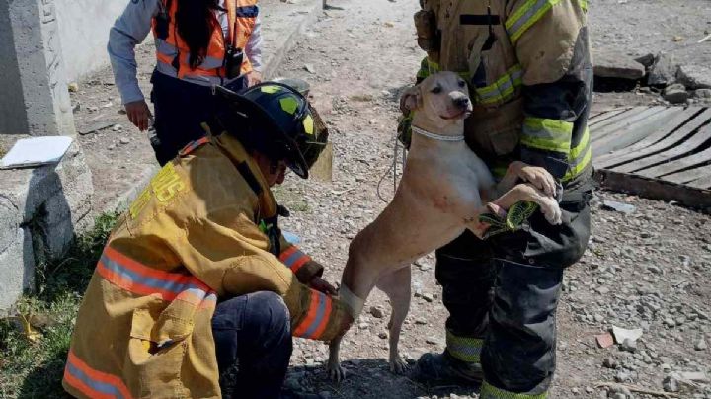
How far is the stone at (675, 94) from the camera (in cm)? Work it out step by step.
Edges: (661, 95), (689, 95)
Actual span ≈ 27.9 cm
Apparent span = 689 - 661 = 28 px
Focal length ≈ 760 px
Distance = focal length × actual span / apparent span = 760 × 27.9 / 28 = 757.3 cm
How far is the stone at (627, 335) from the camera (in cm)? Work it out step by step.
Edges: (612, 330), (642, 333)
Actual span ≈ 16.6 cm
Apparent span = √((642 - 612)² + (333 - 330)²) = 30 px
Distance = focal length × actual span / apparent span = 760 × 16.6 / 30 = 420.5 cm
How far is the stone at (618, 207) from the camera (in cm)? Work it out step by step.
Edges: (602, 202), (635, 211)
Actual span ≈ 24.7 cm
Apparent span = √((635 - 602)² + (211 - 202)²) = 34 px
Distance = focal length × actual span / apparent span = 760 × 24.7 / 34 = 552.1 cm
